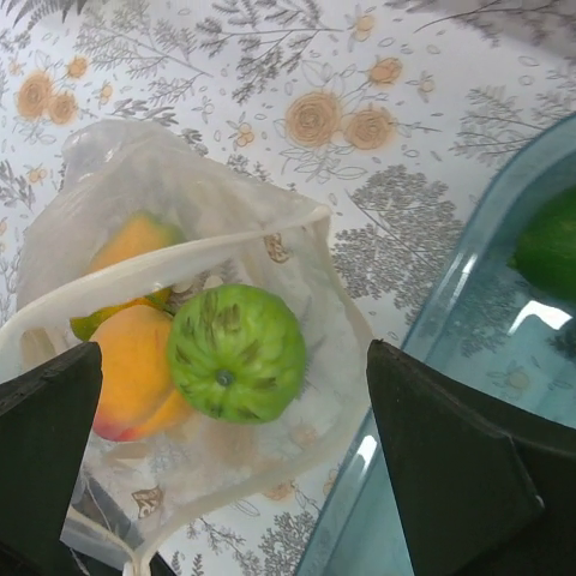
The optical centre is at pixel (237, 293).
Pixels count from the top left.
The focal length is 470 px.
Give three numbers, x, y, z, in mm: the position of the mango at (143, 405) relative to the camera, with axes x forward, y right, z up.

(263, -53, -62)

